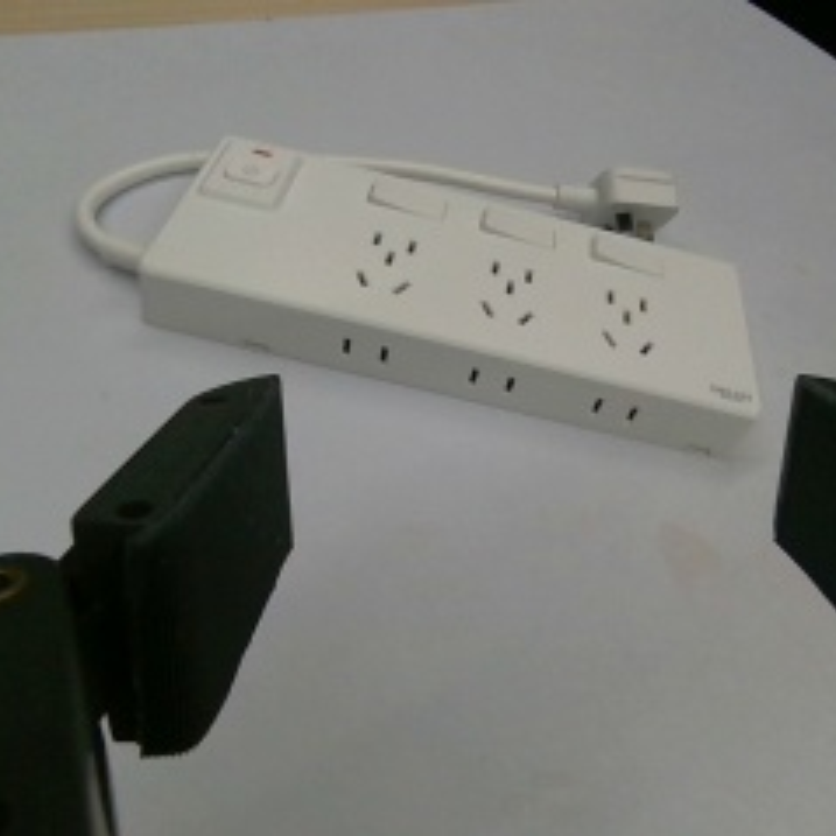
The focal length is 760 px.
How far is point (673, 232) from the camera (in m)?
0.35
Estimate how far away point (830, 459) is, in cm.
9.7
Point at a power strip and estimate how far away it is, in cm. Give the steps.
Pixel: (330, 264)
Opposite edges: (168, 224), (749, 364)
Apparent size = √((749 − 168)² + (364 − 224)²) = 598 px
Actual size ≈ 20.7 cm
Distance = focal length × actual size ÷ apparent size = 760 × 20.7 ÷ 598 = 26.3 cm
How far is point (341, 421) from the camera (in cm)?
24.7
